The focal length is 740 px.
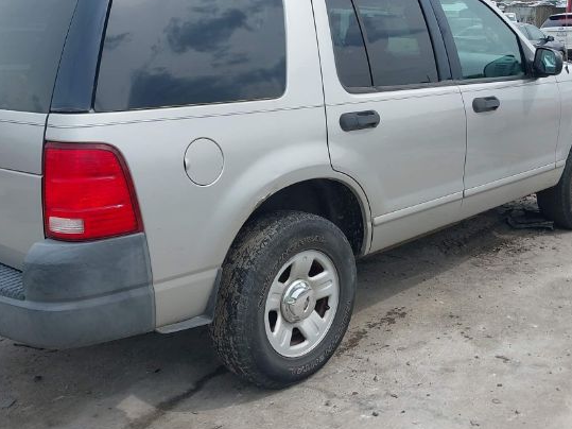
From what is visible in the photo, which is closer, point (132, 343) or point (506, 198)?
point (132, 343)

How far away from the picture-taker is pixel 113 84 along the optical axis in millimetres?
2749

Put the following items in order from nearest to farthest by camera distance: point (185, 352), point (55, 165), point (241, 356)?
point (55, 165) < point (241, 356) < point (185, 352)

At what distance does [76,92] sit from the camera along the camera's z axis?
8.86ft

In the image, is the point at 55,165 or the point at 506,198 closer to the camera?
the point at 55,165

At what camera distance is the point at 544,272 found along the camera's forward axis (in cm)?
487

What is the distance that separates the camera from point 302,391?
3494mm

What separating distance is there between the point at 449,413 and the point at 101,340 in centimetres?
151

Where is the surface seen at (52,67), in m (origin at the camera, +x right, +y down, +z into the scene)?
(-0.89, -0.56, 2.80)

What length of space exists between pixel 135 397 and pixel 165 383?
0.55ft

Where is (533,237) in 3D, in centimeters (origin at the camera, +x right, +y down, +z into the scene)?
(188, 17, 557)

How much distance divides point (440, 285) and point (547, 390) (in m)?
1.37

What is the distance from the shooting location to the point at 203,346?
4.02m

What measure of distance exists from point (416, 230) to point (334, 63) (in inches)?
45.3

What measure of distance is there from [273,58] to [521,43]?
2.26 metres

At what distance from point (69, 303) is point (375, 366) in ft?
5.24

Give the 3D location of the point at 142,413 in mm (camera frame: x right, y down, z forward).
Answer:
(-637, 884, 3373)

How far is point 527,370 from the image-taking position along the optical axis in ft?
11.8

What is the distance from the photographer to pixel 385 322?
13.8 feet

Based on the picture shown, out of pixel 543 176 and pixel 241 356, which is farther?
pixel 543 176

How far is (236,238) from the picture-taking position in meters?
3.27

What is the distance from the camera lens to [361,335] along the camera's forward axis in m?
4.05

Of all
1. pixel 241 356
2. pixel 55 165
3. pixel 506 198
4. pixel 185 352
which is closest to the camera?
pixel 55 165
